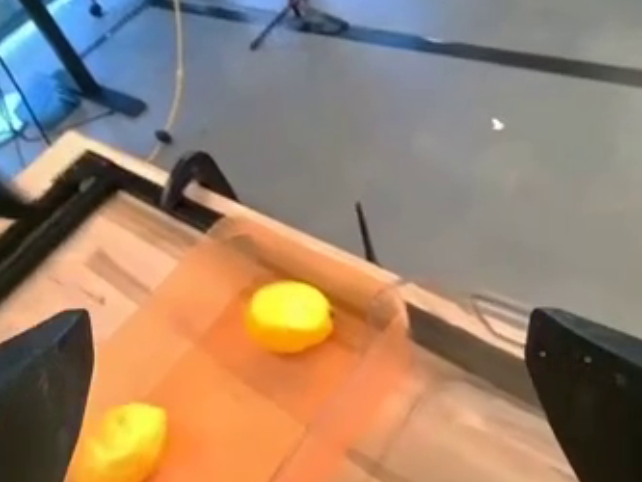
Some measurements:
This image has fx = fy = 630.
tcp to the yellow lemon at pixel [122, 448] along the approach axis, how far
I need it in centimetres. Still 26.1 cm.
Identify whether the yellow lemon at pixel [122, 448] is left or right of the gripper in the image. From what I can see, left.
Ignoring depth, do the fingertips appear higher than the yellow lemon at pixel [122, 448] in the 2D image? Yes.
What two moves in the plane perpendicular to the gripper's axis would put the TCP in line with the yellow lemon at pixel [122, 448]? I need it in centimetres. Move 11.1 cm to the left and 24.3 cm down.
